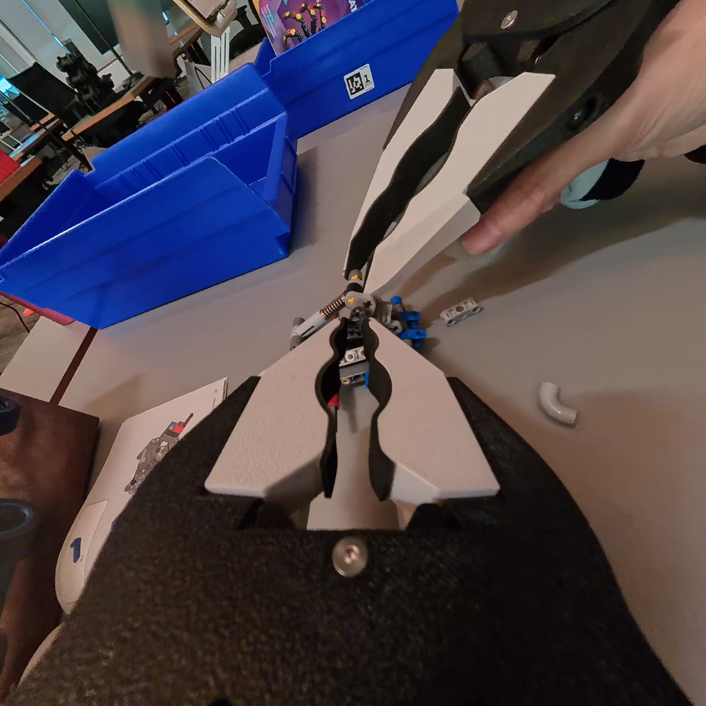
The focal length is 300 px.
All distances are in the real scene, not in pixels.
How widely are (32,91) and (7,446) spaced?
3.928 metres

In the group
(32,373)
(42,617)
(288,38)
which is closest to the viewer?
(42,617)

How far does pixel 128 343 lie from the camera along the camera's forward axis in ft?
1.046

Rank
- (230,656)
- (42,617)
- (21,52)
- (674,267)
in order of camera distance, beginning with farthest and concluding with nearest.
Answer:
(21,52) → (42,617) → (674,267) → (230,656)

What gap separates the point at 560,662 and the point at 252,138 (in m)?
0.469

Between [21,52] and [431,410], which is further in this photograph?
[21,52]

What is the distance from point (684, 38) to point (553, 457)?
0.154 m

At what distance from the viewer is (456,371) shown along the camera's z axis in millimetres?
169

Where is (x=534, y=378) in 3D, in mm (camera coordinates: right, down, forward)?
(93, 13, 151)

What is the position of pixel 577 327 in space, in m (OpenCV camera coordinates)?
(0.118, -0.014, 0.156)

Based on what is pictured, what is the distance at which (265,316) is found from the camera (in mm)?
256

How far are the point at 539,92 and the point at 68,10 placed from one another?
721.1cm

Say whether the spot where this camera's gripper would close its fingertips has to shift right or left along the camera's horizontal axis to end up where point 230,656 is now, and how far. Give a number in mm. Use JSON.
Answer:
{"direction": "left", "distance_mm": 17}

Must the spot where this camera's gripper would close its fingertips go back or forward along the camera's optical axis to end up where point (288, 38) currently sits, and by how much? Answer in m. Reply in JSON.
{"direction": "forward", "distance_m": 0.278}

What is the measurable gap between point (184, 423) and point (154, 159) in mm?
359

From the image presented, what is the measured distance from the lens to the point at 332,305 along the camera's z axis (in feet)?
0.512

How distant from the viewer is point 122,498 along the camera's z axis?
195 mm

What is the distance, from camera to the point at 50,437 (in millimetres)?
220

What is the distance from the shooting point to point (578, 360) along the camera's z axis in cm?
14.8

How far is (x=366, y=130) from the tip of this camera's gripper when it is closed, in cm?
34.0

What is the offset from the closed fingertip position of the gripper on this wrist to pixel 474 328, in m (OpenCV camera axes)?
(0.073, 0.000, 0.025)

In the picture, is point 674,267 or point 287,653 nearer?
point 287,653

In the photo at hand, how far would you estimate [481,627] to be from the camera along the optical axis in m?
0.043

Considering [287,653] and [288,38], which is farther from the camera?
[288,38]

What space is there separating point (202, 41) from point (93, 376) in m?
5.453

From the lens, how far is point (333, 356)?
0.346 feet

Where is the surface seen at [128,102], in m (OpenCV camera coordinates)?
(-1.632, -1.816, 2.150)
